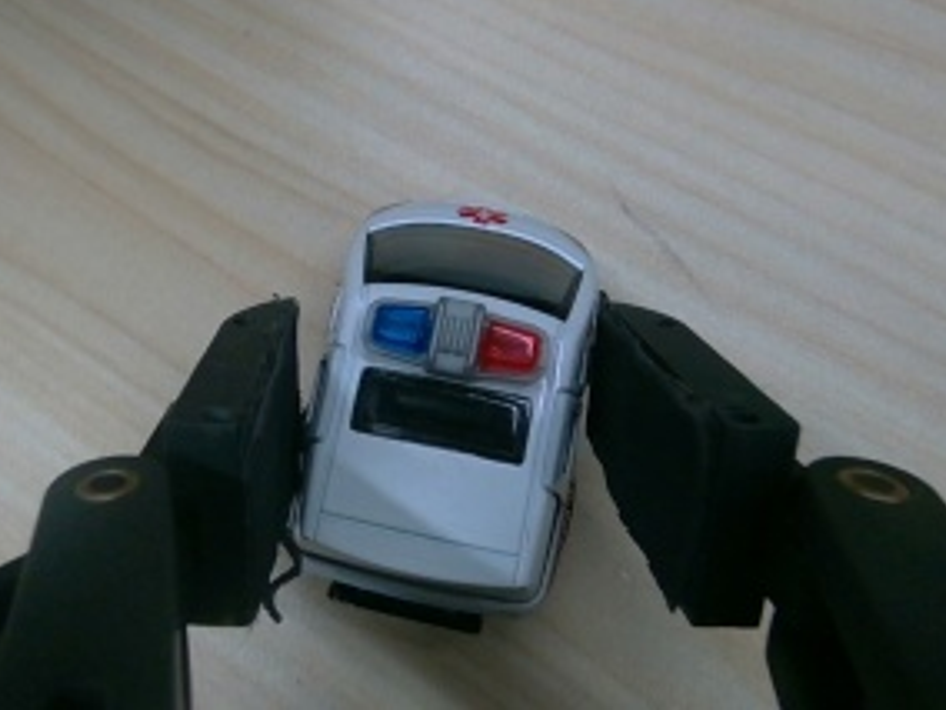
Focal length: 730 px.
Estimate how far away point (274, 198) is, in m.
0.137
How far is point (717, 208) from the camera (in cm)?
13.2
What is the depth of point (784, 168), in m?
0.133
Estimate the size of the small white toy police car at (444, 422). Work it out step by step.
Real size ≈ 5.1 cm
Opposite edges: (417, 606), (476, 207)
Apparent size = √((476 − 417)² + (606 − 207)²) = 403 px
